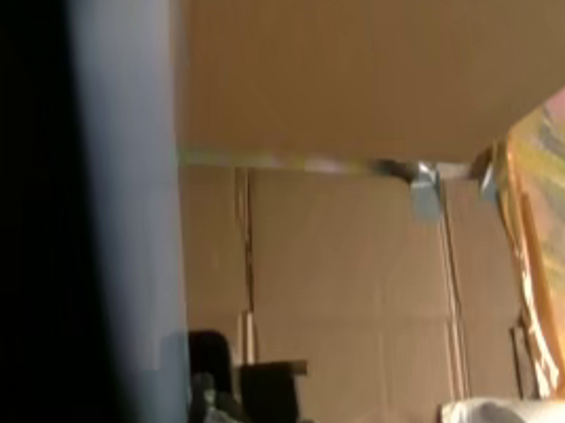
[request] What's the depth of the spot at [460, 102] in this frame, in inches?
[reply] About 34.4 inches
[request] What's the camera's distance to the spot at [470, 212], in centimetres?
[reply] About 113.3 centimetres
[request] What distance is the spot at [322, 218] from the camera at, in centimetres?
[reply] About 106.0 centimetres
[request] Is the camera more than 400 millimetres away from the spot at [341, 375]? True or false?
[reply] True
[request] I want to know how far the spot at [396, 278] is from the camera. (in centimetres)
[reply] About 106.8 centimetres
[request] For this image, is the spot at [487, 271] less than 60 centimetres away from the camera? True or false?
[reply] False
